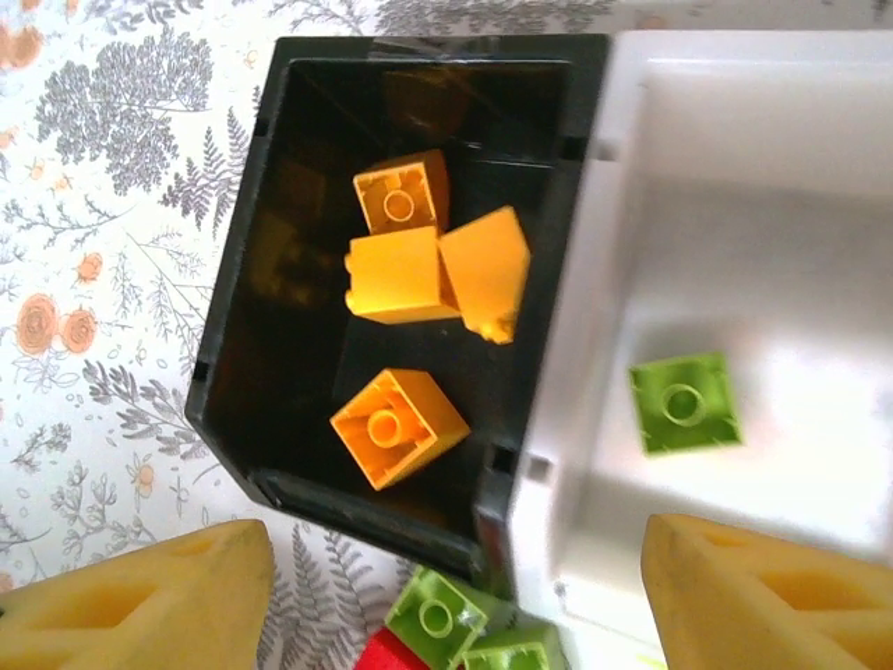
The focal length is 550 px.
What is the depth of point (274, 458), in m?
0.226
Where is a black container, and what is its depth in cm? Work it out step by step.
Pixel: (507, 103)
Opposite edges: (342, 530), (430, 43)
Apparent span = sqrt((430 - 342)^2 + (530 - 43)^2) = 495 px
True span: about 17.9 cm
Depth = focal length * true span / apparent span = 550 * 17.9 / 495 = 19.9 cm
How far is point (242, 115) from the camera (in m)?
0.303
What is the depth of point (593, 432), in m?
0.204
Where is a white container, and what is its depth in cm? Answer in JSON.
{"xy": [733, 233], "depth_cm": 20.4}
